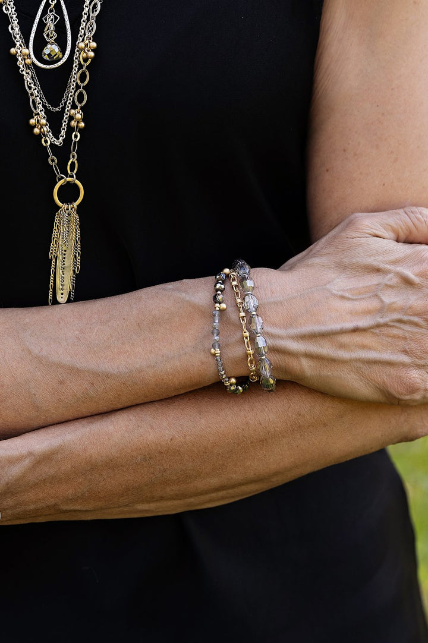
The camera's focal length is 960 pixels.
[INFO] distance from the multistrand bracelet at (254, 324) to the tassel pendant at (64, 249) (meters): 0.106
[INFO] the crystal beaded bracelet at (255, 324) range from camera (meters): 0.454
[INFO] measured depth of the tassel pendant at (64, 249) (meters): 0.485
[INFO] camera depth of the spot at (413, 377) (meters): 0.459
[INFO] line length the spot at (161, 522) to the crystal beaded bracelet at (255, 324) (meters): 0.128
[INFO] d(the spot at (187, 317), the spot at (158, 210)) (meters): 0.064
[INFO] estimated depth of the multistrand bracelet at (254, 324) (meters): 0.455
